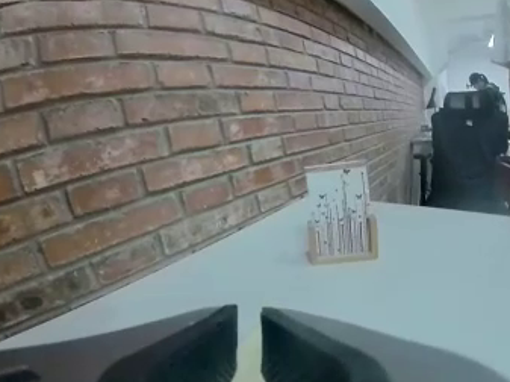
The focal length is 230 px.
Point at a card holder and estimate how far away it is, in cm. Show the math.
Pixel: (341, 217)
Edges: (309, 213), (371, 212)
Size in pixels = √((371 − 309)² + (213 − 212)²) = 62 px
Real size ≈ 9.3 cm
Distance from the camera = focal length × real size / size in pixels = 230 × 9.3 / 62 = 34.5 cm
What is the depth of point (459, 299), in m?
0.200
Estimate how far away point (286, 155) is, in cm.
59.2
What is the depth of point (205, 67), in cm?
40.6
